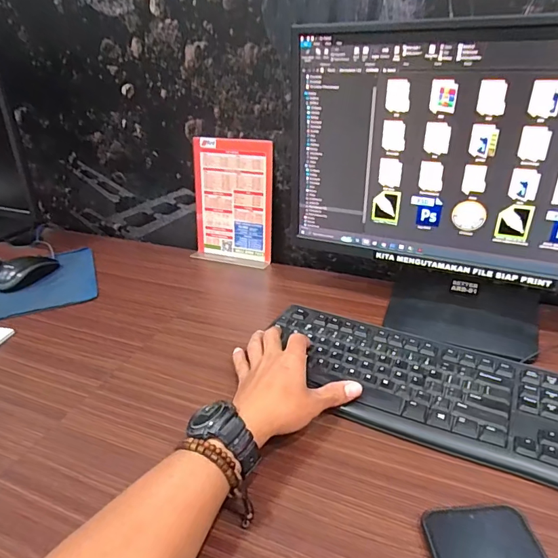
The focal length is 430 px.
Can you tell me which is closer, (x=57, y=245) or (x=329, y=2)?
(x=329, y=2)

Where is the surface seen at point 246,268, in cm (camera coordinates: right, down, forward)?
(-6.0, -2.0, 78.3)

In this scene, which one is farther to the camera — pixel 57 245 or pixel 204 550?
pixel 57 245

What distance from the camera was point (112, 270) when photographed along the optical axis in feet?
2.508

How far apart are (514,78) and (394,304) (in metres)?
0.318

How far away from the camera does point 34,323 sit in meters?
0.623

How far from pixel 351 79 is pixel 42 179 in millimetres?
770

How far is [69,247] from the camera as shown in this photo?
0.844 m

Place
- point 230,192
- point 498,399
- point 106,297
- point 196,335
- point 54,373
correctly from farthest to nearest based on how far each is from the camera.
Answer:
1. point 230,192
2. point 106,297
3. point 196,335
4. point 54,373
5. point 498,399

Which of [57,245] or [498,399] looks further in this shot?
[57,245]

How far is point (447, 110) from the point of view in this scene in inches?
19.48

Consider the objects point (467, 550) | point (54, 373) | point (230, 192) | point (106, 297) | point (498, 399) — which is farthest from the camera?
point (230, 192)

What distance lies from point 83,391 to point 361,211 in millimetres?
415

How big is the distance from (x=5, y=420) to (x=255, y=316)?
12.85 inches

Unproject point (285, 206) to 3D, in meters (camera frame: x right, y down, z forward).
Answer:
(0.012, -0.128, 0.755)

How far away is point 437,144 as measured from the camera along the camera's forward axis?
0.514m

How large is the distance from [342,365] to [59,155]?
78.0 cm

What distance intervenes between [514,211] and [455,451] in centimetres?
28.6

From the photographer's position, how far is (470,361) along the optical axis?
49.1cm

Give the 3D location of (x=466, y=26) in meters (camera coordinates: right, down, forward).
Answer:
(0.198, -0.266, 0.452)

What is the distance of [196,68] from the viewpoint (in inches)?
27.64

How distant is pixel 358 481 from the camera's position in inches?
15.28

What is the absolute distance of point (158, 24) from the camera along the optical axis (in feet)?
2.270
